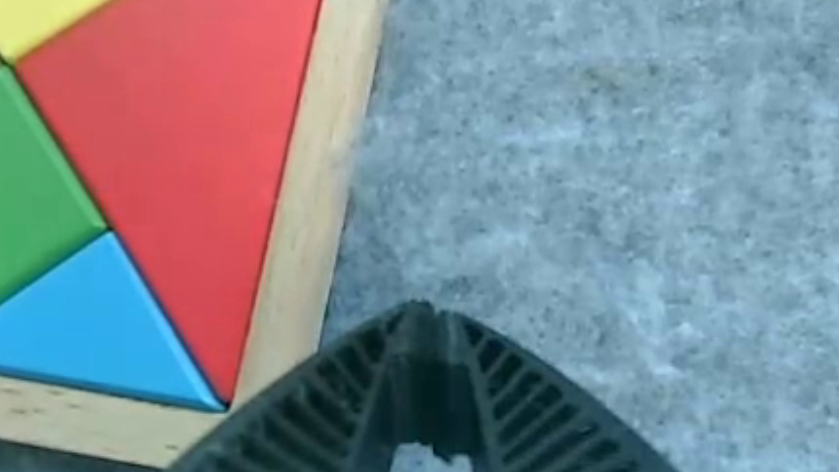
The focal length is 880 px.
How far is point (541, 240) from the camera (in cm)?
14.6
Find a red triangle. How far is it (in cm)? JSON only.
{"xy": [166, 94], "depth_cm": 14.5}
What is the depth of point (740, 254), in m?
0.144
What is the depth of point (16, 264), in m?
0.138
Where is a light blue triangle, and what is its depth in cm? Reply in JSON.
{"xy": [88, 328], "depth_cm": 13.5}
